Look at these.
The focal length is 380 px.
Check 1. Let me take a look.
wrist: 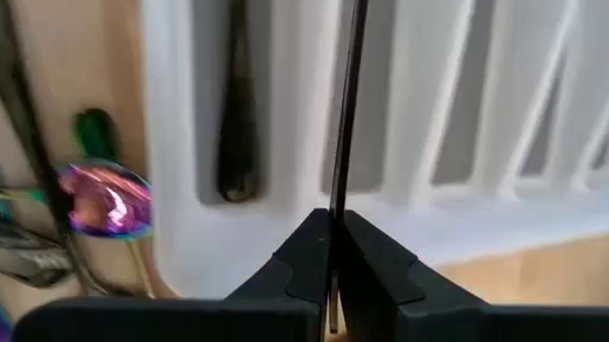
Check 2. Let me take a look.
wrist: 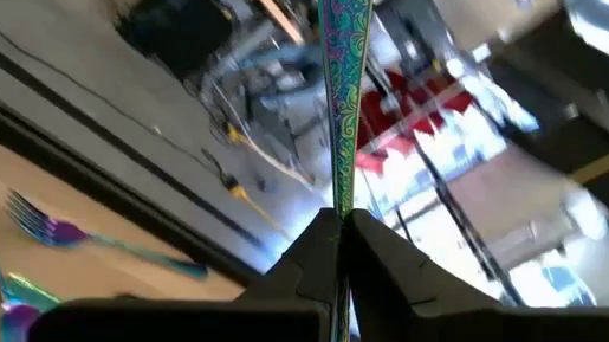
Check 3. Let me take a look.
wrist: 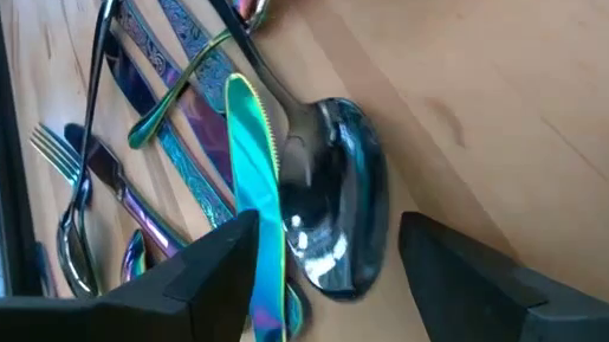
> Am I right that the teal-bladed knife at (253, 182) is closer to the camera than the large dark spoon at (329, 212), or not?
no
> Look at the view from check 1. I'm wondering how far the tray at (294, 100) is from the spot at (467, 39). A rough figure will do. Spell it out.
ten centimetres
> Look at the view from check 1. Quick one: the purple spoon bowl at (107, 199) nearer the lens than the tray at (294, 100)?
yes
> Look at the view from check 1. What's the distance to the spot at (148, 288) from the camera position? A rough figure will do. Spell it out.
sixteen centimetres
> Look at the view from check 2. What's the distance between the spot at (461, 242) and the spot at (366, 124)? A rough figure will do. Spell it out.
one hundred thirty-nine centimetres
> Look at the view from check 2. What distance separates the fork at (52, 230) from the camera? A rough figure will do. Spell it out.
twenty-nine centimetres
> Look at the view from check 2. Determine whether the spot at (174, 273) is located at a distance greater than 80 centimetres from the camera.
no
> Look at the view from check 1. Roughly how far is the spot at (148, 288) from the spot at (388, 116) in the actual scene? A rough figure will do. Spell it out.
fourteen centimetres
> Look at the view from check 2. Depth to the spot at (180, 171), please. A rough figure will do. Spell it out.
one hundred eighty-three centimetres
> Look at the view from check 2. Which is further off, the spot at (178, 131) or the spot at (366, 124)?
the spot at (366, 124)
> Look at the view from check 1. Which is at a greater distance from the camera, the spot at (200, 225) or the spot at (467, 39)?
the spot at (467, 39)
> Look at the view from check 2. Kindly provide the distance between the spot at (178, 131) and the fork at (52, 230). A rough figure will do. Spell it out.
one hundred eighty centimetres
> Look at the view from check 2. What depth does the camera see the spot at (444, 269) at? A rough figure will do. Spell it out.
seven centimetres
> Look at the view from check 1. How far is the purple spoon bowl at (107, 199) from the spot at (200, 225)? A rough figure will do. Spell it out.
four centimetres
